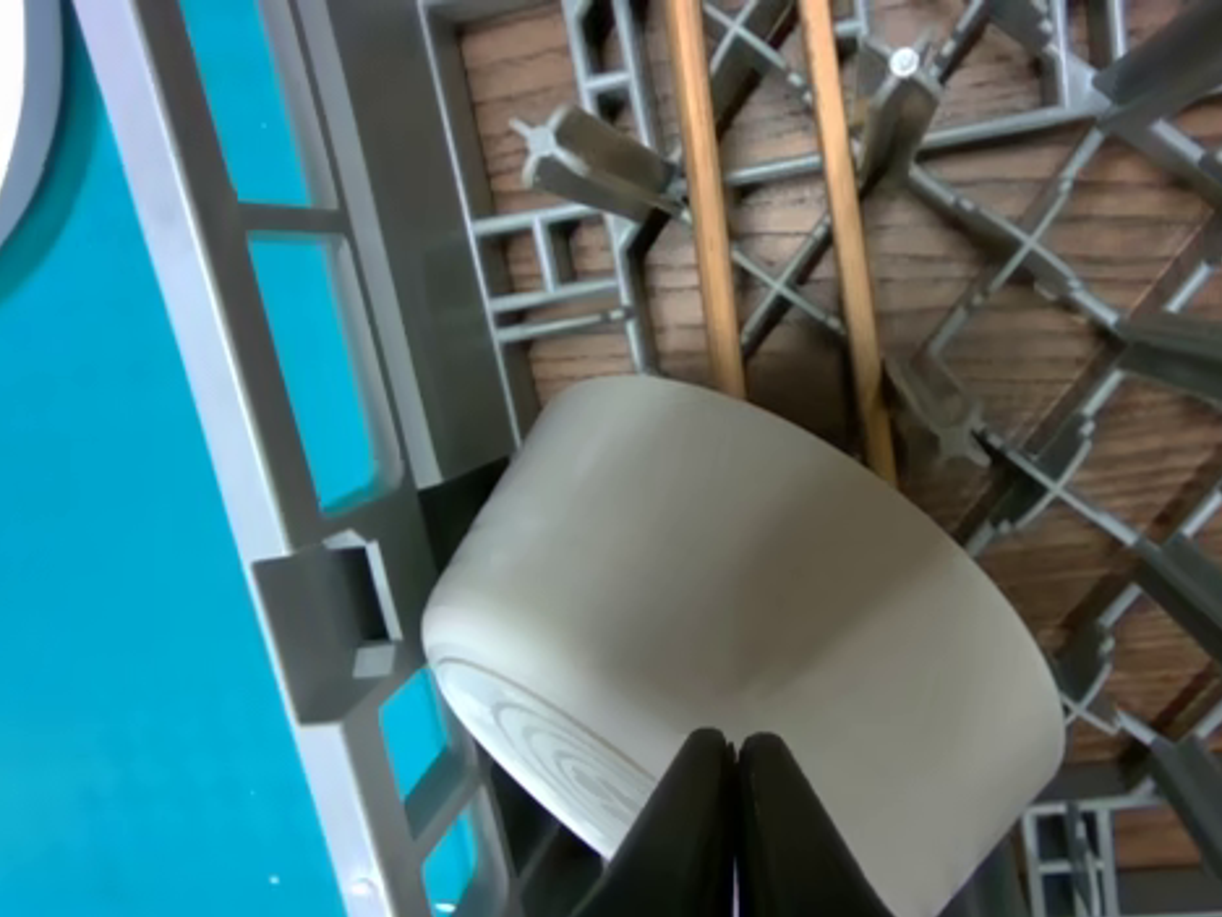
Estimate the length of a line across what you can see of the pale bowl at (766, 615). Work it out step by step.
Real size ≈ 10.0 cm
Edges: (486, 506), (1006, 832)
Apparent size = √((1006 − 486)² + (832 − 506)²) = 614 px
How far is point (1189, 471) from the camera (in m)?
0.207
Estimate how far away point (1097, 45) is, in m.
0.184
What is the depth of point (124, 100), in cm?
11.9
